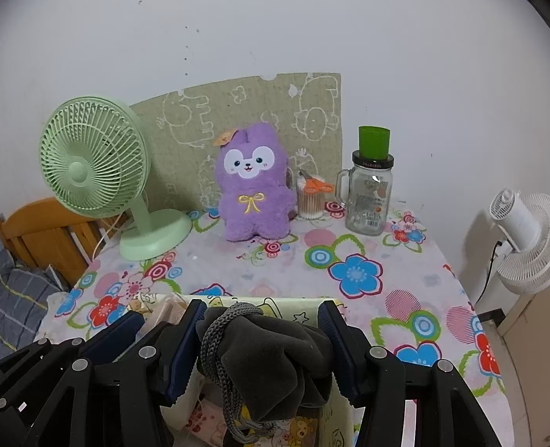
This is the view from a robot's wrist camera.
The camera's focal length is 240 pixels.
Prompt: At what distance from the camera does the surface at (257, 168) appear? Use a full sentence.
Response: Relative to the camera, the surface at (257, 168) sits at a depth of 405 mm.

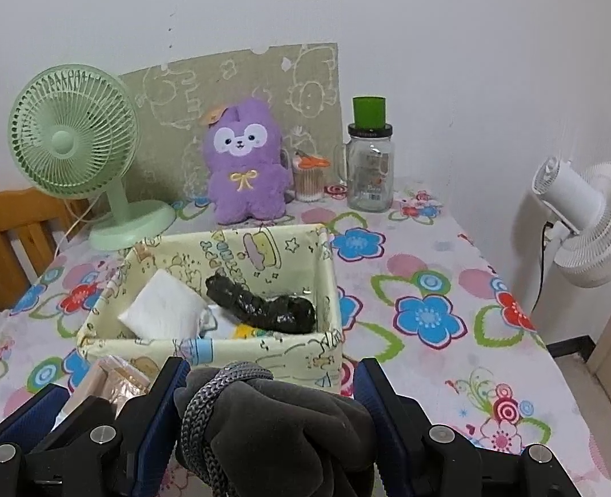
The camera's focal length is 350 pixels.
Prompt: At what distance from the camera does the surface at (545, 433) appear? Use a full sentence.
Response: Relative to the camera, the surface at (545, 433) sits at a depth of 219 mm.

